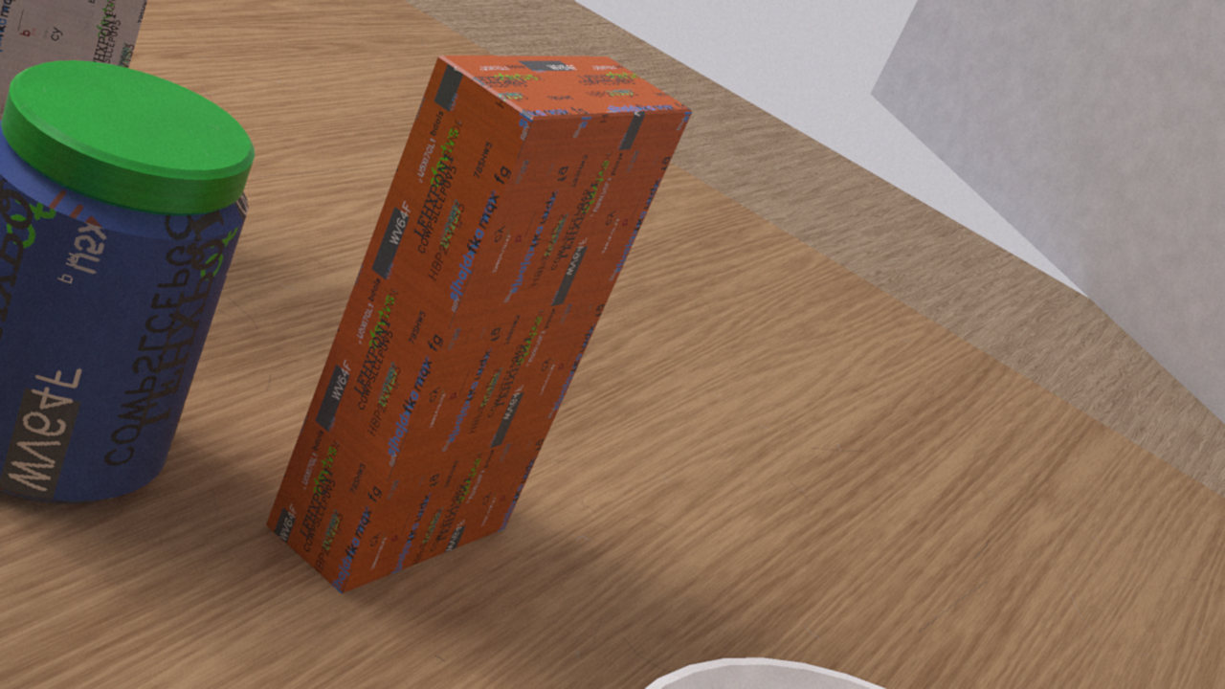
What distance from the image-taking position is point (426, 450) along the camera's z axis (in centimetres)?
48.7

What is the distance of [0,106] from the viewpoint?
590mm

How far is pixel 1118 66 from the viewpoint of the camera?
4616 mm

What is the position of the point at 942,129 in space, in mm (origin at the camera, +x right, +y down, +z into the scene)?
(1130, -737, 5309)

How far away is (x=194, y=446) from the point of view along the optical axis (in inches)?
21.11

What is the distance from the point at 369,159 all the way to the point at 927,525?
13.61 inches

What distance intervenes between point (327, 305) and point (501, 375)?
0.188 meters

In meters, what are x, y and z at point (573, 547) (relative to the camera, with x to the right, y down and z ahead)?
(-0.014, 0.076, 0.575)

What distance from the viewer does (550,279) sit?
1.596ft

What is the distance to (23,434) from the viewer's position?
18.12 inches

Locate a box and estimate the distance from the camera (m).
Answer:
[472,307], 0.459 m

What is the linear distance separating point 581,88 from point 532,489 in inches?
7.42

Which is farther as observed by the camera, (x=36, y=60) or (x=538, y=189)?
(x=36, y=60)

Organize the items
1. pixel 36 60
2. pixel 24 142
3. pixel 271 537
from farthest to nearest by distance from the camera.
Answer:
pixel 36 60 → pixel 271 537 → pixel 24 142

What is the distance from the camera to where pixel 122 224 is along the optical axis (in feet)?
1.423

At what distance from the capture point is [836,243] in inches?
159.93

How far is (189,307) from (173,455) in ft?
0.276

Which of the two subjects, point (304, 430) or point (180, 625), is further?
point (304, 430)
